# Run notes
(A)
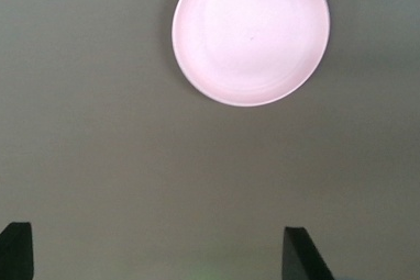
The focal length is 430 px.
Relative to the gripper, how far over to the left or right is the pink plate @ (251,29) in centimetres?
9.6 centimetres right
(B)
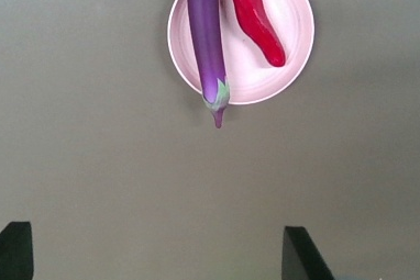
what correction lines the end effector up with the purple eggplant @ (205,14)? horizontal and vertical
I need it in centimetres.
3.6 centimetres right, then 12.4 centimetres up
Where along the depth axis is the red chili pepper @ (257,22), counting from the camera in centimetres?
56.3 centimetres
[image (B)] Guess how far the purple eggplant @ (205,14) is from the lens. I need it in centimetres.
53.7 centimetres
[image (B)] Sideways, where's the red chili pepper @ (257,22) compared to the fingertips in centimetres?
10.6 centimetres right
